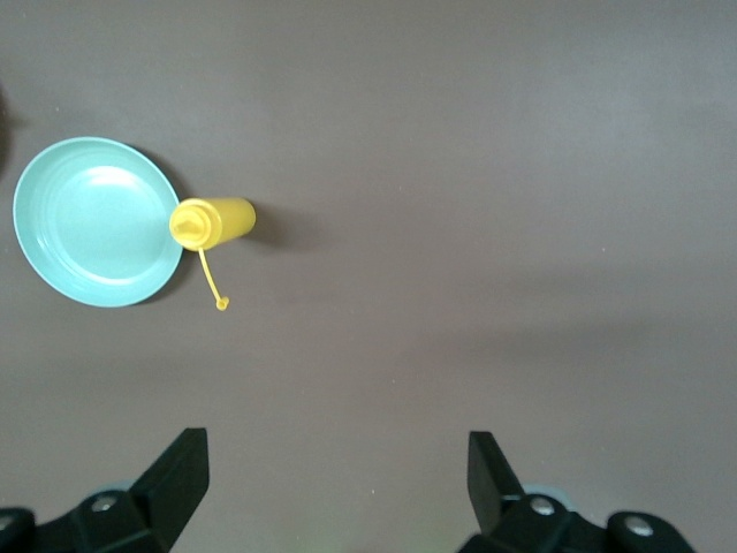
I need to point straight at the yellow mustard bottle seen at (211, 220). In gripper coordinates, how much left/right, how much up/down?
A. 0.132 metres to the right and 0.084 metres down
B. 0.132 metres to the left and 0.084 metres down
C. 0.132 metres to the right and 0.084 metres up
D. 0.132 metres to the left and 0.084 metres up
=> D
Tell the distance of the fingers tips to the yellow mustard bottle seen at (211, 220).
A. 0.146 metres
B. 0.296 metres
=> B
